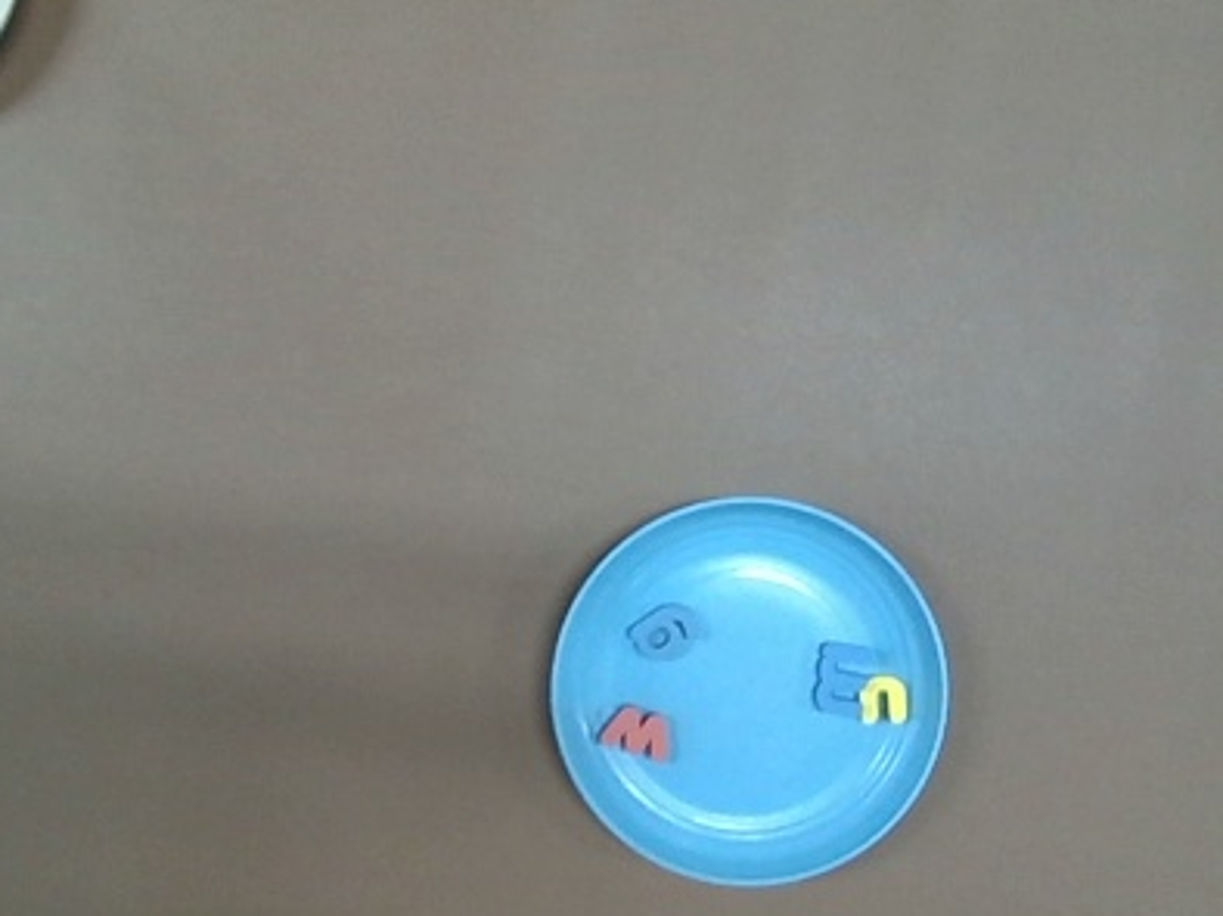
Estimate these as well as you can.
the blue plate at <749, 656> breadth (centimetres): 19.5
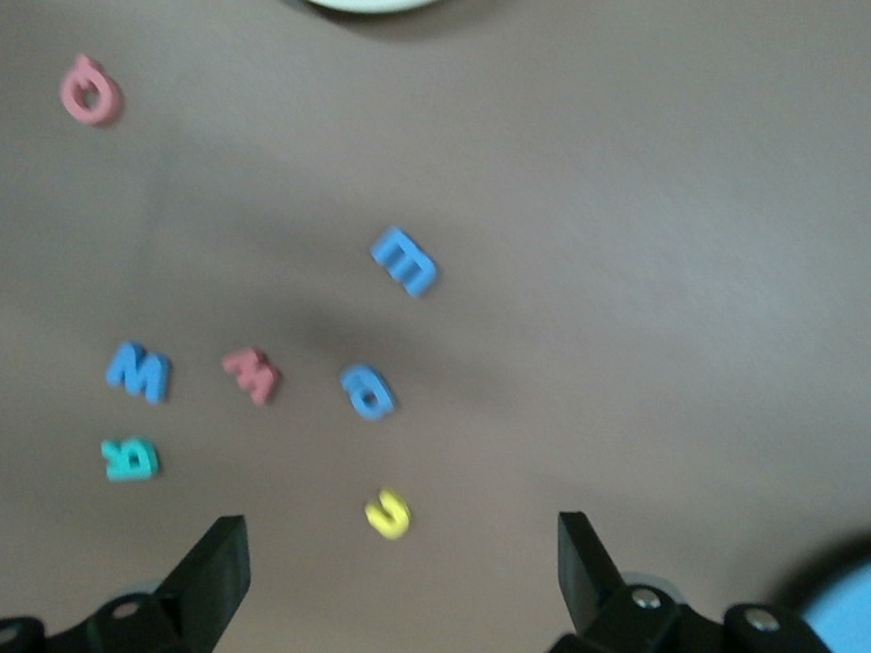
the blue letter at <395, 252> breadth (centimetres): 2.3
